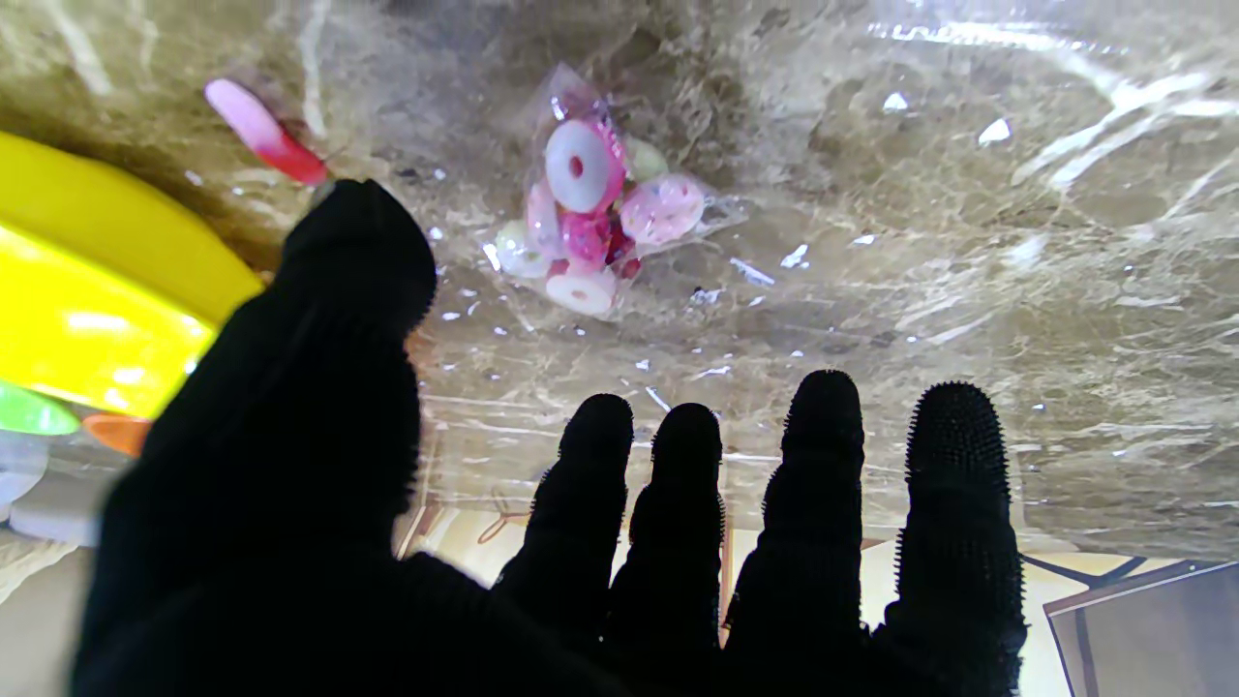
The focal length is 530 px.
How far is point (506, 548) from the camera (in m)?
0.557
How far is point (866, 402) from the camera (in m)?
0.245
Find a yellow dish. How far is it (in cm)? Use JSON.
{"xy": [127, 284], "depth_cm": 12.5}
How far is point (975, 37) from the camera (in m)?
0.101
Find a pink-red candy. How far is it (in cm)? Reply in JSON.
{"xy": [664, 204], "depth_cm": 14.7}
